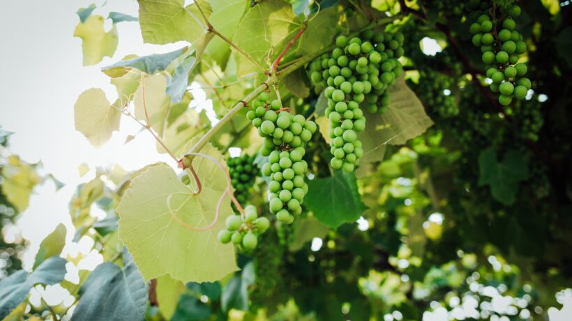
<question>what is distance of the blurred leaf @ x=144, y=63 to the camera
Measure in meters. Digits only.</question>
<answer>0.518</answer>
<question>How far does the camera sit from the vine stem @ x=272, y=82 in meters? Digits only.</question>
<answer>0.495</answer>
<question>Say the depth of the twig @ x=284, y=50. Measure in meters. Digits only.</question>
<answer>0.485</answer>
